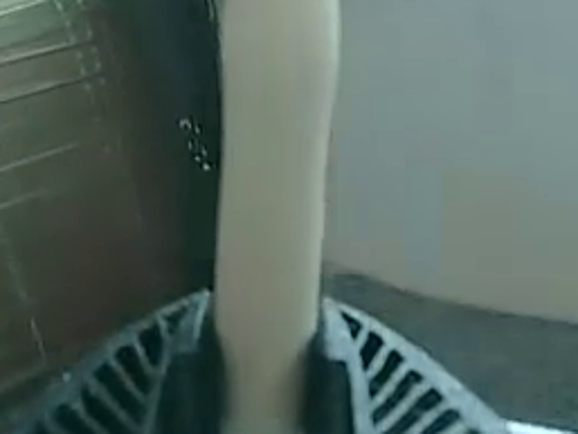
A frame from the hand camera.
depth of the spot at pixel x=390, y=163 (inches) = 25.5
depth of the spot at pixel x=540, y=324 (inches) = 22.7
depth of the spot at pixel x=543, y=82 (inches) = 20.5
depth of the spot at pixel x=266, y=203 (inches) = 4.5
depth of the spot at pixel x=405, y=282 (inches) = 27.0
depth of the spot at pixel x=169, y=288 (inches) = 28.7
